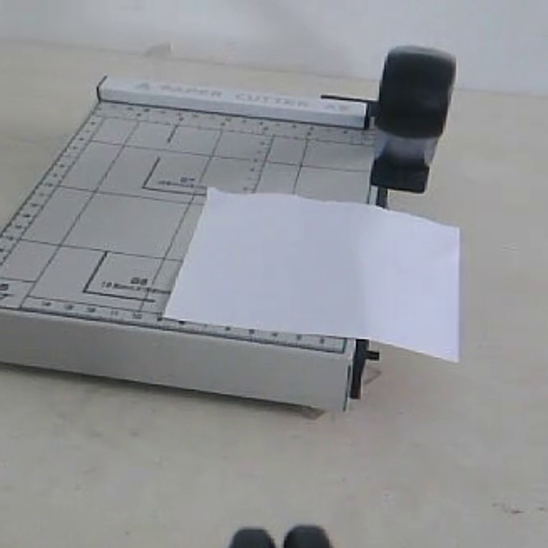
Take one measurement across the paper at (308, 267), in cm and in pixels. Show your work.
True span ≈ 12.9 cm
Edges: (189, 249), (458, 290)
Span in pixels = √((458 - 189)² + (290 - 249)²) = 272 px
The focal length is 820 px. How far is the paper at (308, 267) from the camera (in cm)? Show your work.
Distance = focal length × true span / span in pixels = 820 × 12.9 / 272 = 38.9 cm
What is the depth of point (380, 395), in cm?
37.8
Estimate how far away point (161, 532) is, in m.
0.318
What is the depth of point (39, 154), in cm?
53.1
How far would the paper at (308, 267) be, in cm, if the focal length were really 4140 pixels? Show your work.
Distance = focal length × true span / span in pixels = 4140 × 12.9 / 272 = 196.3 cm
